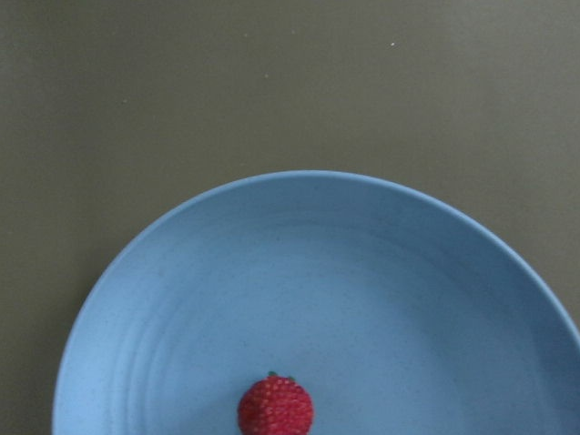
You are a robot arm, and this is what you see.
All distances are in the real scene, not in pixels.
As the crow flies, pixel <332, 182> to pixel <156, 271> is 0.09 m.
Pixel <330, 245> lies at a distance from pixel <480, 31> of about 0.12 m.
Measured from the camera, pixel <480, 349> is 0.18 m away.
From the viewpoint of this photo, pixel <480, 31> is 0.19 m away.
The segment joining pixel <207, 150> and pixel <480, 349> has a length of 0.15 m.
